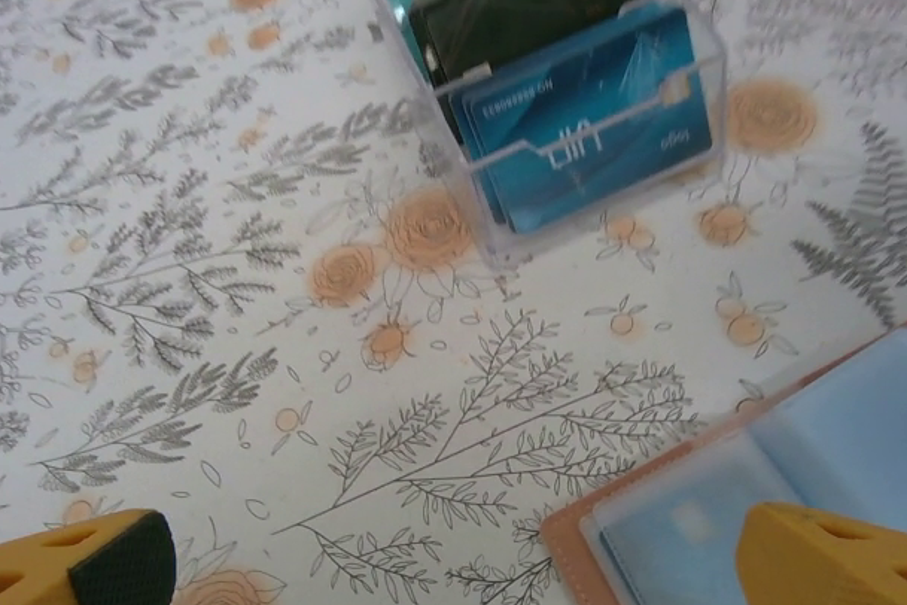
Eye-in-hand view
1. sideways + vertical offset from gripper axis to the blue card near (611, 67)
Answer in a sentence.
To aim the arm at the blue card near (611, 67), jog it 0.058 metres right and 0.063 metres up.
2. fingertips to the blue card near (611, 67), forward component along the tool axis only? Answer in a sentence.
The remaining forward travel before the fingers are even with the blue card near (611, 67) is 0.162 metres.
